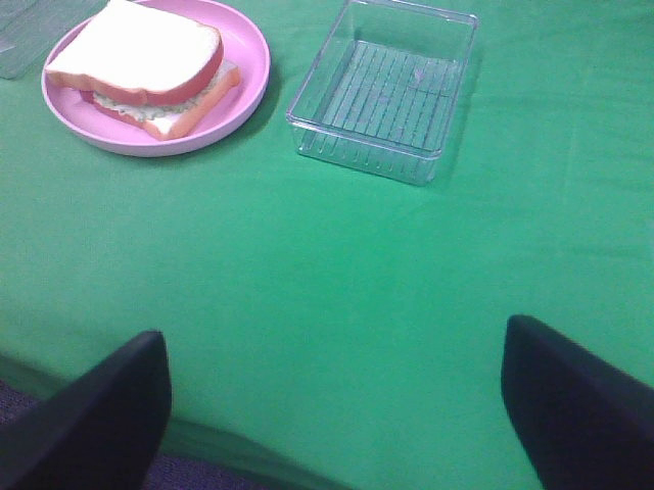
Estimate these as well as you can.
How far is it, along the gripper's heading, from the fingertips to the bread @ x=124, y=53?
~37.4 centimeters
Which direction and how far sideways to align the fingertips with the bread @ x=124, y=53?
left 16.8 centimeters
